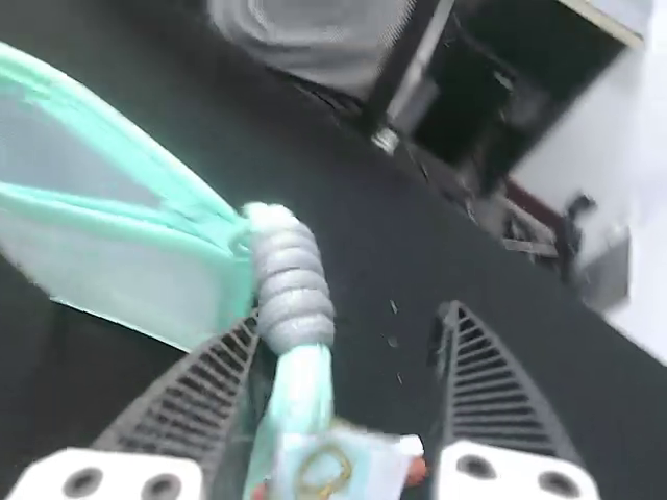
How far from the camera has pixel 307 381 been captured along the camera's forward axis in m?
0.107

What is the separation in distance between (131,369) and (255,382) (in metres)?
0.222

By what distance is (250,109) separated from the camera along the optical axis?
45.9 centimetres

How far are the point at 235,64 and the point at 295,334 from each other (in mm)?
447

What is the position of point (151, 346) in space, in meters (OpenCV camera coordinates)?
(-0.125, 0.062, 0.307)

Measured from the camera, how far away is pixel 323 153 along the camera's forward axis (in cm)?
45.9

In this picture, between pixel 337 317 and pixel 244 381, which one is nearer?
pixel 244 381

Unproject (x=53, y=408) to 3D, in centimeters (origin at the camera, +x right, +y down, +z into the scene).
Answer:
(-16.6, 9.1, 27.0)

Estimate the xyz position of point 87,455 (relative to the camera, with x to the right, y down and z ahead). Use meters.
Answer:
(-0.041, 0.033, 0.075)

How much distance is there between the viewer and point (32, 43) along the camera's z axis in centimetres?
41.2

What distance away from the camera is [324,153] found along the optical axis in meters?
0.460

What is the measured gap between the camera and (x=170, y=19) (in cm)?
49.4

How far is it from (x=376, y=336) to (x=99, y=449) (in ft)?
0.976

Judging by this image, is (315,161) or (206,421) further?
(315,161)

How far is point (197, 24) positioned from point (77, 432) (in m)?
0.419

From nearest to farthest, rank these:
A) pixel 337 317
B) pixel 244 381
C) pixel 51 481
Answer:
1. pixel 51 481
2. pixel 244 381
3. pixel 337 317

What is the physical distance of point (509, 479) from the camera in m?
0.072

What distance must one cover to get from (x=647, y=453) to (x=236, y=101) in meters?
0.486

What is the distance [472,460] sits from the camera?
7.8cm

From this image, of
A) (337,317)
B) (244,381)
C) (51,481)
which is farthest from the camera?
(337,317)

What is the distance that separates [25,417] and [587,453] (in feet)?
1.299

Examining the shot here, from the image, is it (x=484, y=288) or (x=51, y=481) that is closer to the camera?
(x=51, y=481)

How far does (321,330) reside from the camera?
0.112 metres
